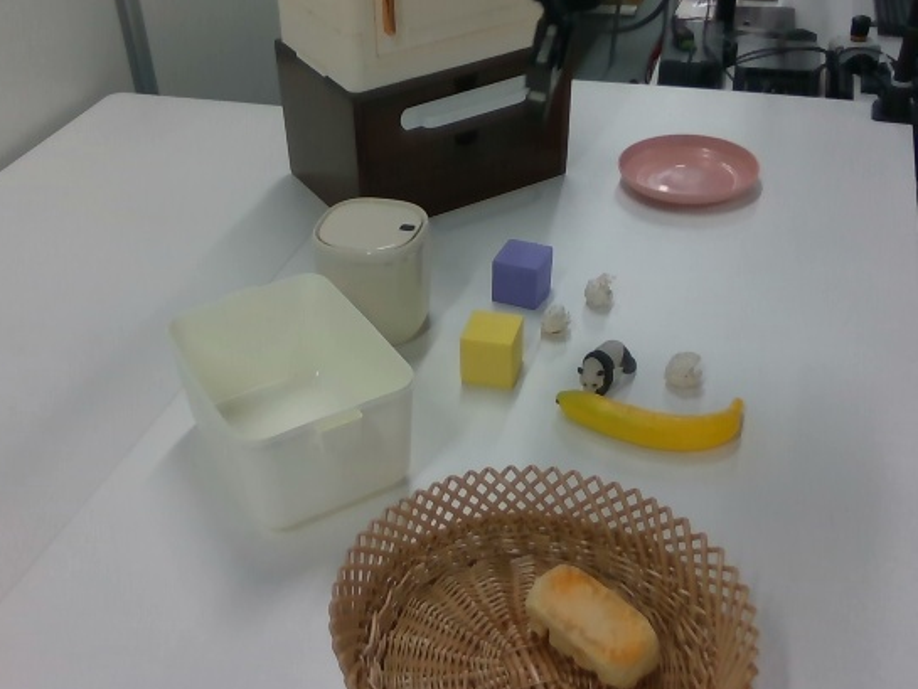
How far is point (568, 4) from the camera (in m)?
0.950
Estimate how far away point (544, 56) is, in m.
0.965
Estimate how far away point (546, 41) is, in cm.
96.8
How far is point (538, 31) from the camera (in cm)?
99.3
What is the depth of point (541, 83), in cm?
101.2
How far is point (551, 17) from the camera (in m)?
0.961
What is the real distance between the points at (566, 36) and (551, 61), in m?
0.043
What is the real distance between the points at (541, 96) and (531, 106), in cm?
1.5
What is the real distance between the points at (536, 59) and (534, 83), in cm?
4.8
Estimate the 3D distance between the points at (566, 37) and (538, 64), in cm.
4.5
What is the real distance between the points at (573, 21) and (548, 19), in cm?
5.2
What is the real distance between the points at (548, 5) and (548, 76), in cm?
6.6
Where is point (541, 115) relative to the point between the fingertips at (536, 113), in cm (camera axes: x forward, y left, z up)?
-1.5, -0.3, -0.5
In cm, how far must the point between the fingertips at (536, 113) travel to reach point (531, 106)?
2.0
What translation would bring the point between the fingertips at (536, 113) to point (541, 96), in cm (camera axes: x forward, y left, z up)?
-2.8, -0.1, 1.1
